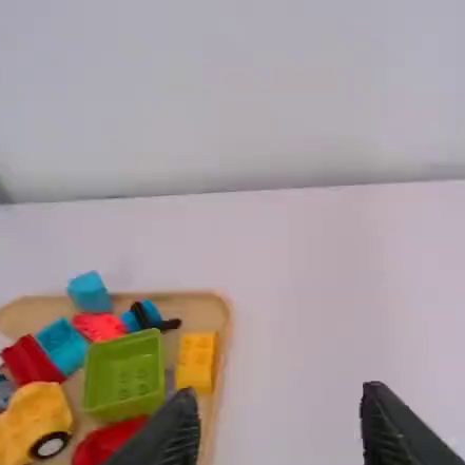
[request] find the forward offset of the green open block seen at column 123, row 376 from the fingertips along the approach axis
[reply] 0.193m
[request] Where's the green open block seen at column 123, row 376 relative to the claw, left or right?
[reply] left
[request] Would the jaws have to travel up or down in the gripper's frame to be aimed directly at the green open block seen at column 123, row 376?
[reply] down
